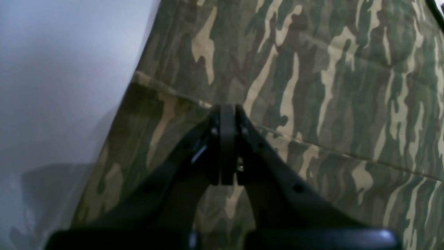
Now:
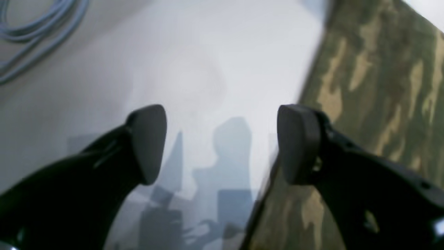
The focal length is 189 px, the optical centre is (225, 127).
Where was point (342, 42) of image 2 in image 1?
out of view
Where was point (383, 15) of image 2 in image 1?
out of view
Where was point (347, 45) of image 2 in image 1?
out of view
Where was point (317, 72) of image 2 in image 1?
out of view
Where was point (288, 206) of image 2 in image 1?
[179, 37]
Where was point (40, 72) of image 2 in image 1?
out of view
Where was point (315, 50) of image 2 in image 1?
out of view
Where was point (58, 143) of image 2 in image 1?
out of view
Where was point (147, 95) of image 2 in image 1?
out of view
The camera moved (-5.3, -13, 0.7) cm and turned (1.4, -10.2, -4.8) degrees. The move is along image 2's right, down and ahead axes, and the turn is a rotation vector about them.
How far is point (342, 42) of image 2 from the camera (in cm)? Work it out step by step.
Match in image 1: out of view, so can't triangulate
Estimated depth ≈ 16.8 cm
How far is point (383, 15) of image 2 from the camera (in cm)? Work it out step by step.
Match in image 1: out of view, so can't triangulate
Estimated depth ≈ 17.3 cm
